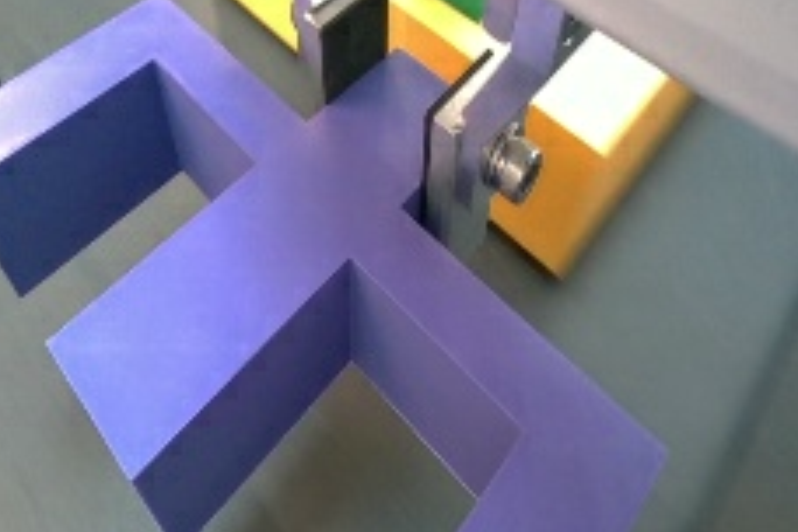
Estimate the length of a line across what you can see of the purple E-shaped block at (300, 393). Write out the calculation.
True span ≈ 7.5 cm
Edges: (142, 489), (481, 285)
Apparent span = √((481 − 142)² + (489 − 285)²) = 396 px
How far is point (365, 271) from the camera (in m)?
0.119
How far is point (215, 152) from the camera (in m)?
0.150
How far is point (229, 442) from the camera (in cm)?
11.6
